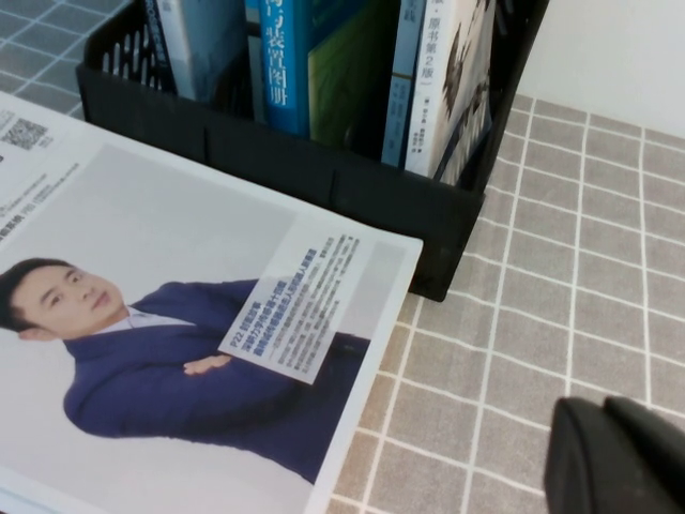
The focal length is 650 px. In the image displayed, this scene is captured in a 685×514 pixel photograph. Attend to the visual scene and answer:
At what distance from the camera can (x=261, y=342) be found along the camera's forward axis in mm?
333

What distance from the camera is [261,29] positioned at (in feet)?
1.184

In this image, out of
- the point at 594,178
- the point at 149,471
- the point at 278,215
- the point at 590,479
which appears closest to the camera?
the point at 590,479

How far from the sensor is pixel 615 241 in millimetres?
490

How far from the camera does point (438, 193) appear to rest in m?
0.361

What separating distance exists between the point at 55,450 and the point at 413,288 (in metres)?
0.230

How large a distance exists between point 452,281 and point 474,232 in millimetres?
76

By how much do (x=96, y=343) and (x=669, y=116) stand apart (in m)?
0.517

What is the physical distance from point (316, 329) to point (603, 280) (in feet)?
0.758

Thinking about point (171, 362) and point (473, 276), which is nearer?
point (171, 362)

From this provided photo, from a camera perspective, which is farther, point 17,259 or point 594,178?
point 594,178

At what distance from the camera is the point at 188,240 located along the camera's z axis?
370mm

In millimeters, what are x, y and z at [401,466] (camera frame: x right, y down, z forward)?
(33, 104, 346)

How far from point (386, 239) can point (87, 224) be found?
0.172 meters

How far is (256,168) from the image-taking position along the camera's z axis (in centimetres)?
39.5

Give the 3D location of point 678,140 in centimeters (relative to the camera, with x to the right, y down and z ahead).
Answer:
(30.3, -11.7, 58.8)

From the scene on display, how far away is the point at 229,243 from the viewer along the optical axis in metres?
0.373

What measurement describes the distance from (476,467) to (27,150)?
12.58 inches

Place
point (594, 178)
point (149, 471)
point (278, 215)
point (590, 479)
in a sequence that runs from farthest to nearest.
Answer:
point (594, 178), point (278, 215), point (149, 471), point (590, 479)

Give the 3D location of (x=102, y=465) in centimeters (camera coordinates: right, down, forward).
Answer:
(-10.3, 8.4, 28.4)

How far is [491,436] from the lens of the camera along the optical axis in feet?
1.199

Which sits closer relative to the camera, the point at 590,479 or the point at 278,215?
the point at 590,479

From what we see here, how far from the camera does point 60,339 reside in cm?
32.0
